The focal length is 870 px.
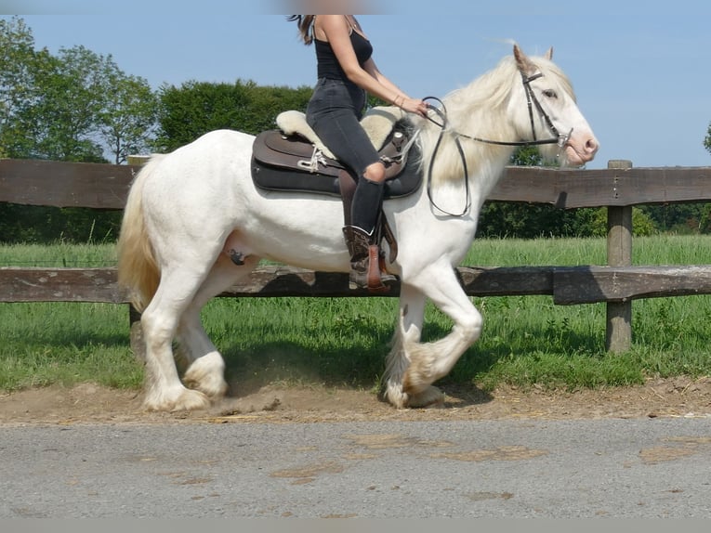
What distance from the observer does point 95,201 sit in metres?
6.90

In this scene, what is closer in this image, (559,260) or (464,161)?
(464,161)

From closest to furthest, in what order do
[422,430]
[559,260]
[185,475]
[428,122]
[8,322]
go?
[185,475]
[422,430]
[428,122]
[8,322]
[559,260]

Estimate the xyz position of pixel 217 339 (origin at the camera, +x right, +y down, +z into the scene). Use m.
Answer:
(-1.19, 0.63, 7.59)

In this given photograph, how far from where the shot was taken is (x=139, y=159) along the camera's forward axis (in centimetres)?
712

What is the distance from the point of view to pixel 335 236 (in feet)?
19.8

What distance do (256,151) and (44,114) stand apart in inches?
1301

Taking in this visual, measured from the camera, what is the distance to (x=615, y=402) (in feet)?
21.1

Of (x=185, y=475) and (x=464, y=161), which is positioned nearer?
(x=185, y=475)

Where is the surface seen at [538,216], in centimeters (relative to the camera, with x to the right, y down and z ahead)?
(503, -137, 2403)

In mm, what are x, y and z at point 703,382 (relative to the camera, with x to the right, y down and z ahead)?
(2692, 896, 6779)

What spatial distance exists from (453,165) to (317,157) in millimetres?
947

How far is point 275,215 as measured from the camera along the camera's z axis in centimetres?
604

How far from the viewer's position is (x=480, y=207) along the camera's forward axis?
6.19 meters

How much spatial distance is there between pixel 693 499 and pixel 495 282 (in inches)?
136

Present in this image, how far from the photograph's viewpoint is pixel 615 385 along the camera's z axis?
6712 millimetres

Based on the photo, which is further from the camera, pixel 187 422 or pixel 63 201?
pixel 63 201

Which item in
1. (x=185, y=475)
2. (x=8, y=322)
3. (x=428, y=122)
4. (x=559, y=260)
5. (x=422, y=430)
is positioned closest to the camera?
(x=185, y=475)

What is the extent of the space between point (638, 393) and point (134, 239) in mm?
3950

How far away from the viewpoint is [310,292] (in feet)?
23.2

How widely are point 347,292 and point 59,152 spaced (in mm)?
26118

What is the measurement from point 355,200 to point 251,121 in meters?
28.3

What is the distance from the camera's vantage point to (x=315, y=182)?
5.98 m
